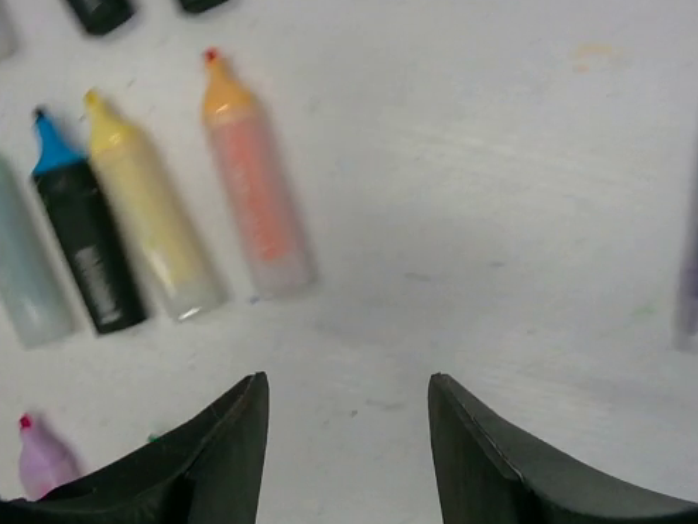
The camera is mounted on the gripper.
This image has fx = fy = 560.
1. How far into the scene is pixel (410, 318), counting from the camera, in centimetres? Just the number.
23.4
2. Find out if pixel (584, 222) is farther than 11 cm from the camera
Answer yes or no.
Yes.
3. How far into the scene is pixel (55, 133), counting from the camera, in centimetres? Just the number.
23.4
4. Checking: how far is pixel (164, 184) from my camera right now, in centimetres? Just the number.
23.5
5. Looking at this photo, what's the depth of pixel (609, 283), in centimetres? Just the number.
22.3
6. Based on this photo, what's the distance between pixel (609, 283) and pixel (276, 459), in centimetres? Just the number.
16.2
7. What's the distance to pixel (276, 459) from the camera position, in centimetres? Just the number.
24.8
8. Q: distance between pixel (287, 372) and pixel (164, 184), in centimetres? Just the number.
9.6
